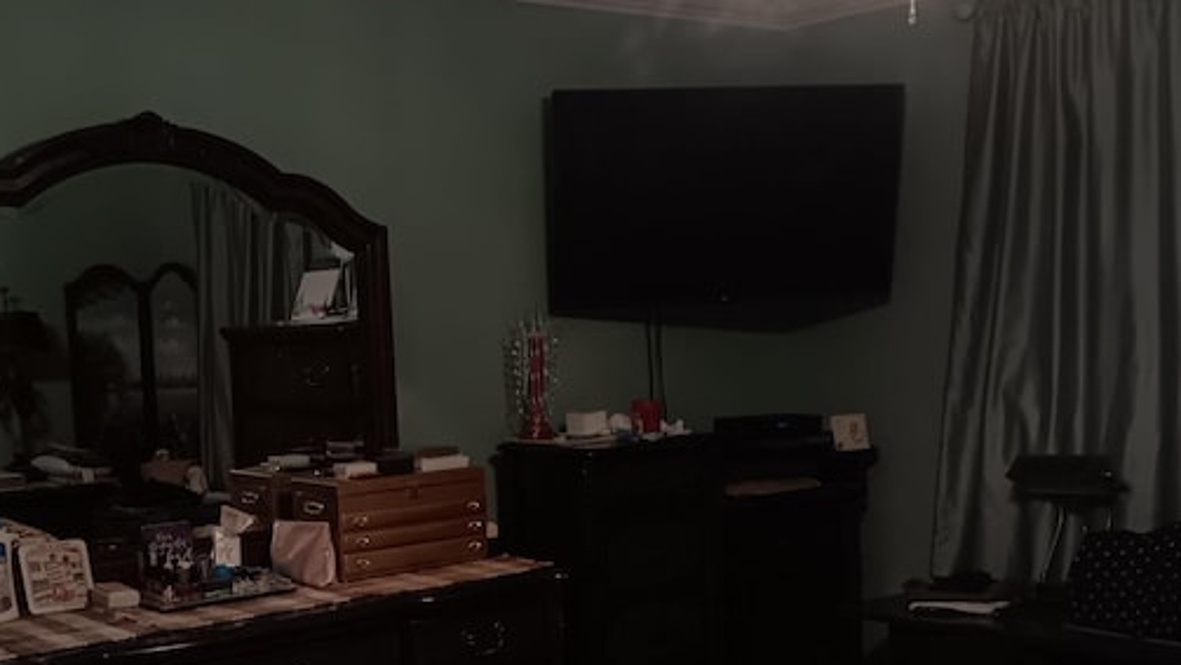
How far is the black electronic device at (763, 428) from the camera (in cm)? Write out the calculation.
Edges: (712, 428), (826, 428)
True span ≈ 32.8 cm
Apparent span = 826 − 712 = 114 px
Focal length ≈ 1510 px
Distance from the camera = focal length × true span ÷ apparent span = 1510 × 32.8 ÷ 114 = 434.5 cm
